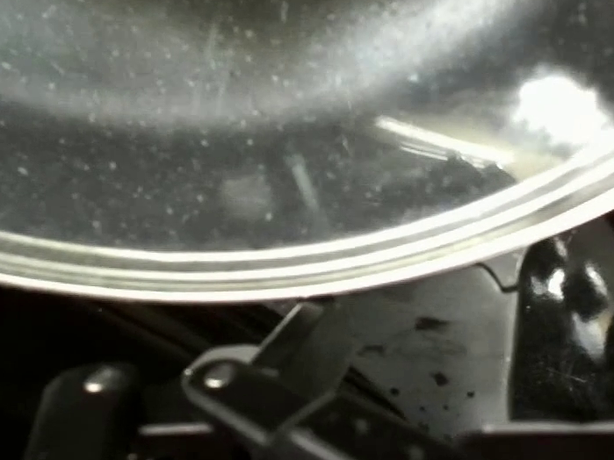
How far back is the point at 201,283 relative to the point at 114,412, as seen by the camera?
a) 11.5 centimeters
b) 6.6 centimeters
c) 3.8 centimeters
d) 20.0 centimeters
c) 3.8 centimeters
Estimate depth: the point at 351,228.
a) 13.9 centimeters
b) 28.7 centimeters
a) 13.9 centimeters
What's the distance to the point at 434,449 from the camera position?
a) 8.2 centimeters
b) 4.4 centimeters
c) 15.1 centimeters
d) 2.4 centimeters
a) 8.2 centimeters
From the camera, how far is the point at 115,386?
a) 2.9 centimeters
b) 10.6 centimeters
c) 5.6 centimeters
b) 10.6 centimeters
